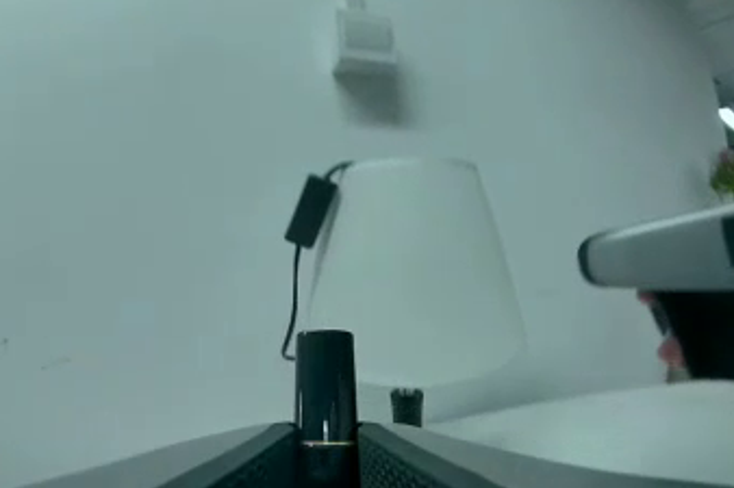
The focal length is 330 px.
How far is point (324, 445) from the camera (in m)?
0.10
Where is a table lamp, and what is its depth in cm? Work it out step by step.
Position in the image: (411, 272)
Opposite edges: (370, 161), (433, 384)
Span in pixels = sqrt((433 - 370)^2 + (384 - 161)^2) = 232 px
Real span ≈ 17.8 cm
Distance = focal length * real span / span in pixels = 330 * 17.8 / 232 = 25.3 cm
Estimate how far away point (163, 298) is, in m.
0.39
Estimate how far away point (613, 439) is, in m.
0.33
